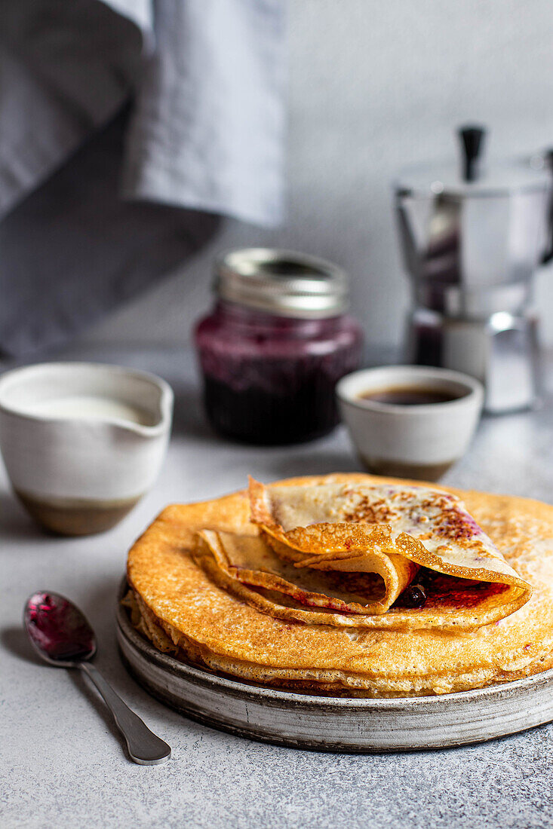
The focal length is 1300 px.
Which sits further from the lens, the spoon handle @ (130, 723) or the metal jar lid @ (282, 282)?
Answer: metal jar lid
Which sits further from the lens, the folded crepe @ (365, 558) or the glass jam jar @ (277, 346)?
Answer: glass jam jar
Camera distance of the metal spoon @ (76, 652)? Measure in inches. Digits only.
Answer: 20.5
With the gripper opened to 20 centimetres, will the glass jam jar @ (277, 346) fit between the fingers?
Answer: Yes
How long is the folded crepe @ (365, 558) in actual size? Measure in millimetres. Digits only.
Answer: 129
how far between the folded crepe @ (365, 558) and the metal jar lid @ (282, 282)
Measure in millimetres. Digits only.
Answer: 267
